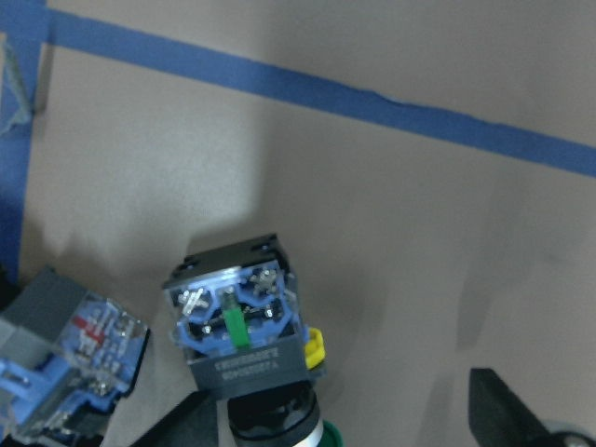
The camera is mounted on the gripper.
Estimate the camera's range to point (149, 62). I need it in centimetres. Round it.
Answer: 13 cm.
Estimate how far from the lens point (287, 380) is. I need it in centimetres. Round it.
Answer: 12 cm.
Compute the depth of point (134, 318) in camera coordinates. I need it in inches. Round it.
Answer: 6 in.
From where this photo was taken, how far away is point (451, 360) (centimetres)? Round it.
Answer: 17 cm.
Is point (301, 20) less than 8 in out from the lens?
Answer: Yep.
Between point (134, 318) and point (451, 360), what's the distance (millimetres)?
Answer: 118 mm.
